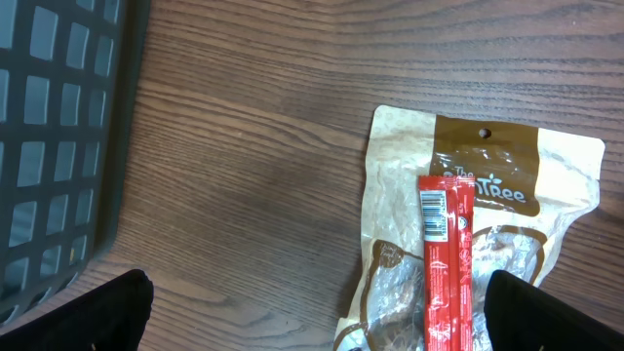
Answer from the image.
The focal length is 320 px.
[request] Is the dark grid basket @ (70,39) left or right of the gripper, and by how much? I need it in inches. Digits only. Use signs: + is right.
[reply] -5.6
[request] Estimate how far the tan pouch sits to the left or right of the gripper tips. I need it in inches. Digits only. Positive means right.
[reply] +5.9
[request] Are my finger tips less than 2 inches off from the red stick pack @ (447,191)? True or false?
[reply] False
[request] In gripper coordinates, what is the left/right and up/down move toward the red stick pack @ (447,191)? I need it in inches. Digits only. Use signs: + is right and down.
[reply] +3.4, +1.0
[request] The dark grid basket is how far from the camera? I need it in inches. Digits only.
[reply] 7.3
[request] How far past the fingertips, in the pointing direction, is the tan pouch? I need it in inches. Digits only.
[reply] 4.8
